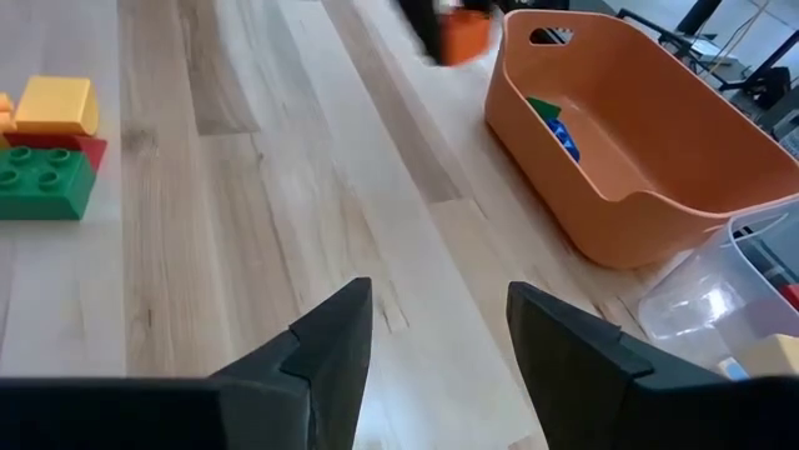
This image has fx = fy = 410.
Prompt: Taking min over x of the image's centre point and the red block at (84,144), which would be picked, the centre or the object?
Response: The object

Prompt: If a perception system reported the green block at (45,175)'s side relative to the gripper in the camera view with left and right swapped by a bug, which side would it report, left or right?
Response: Right

